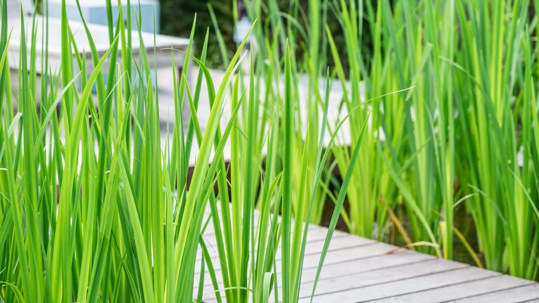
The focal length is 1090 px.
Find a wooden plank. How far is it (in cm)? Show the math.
Position in the image: (409, 284)
Opposite edges: (299, 300), (500, 274)
Size in pixels = √((500 - 299)² + (300 - 274)²) = 203 px
Actual size ≈ 75.0 cm
Distance from the camera = focal length × actual size / size in pixels = 1090 × 75.0 / 203 = 402.7 cm
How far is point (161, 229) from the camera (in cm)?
289.5
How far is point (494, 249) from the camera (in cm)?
434.6
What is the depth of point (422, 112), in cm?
447.1
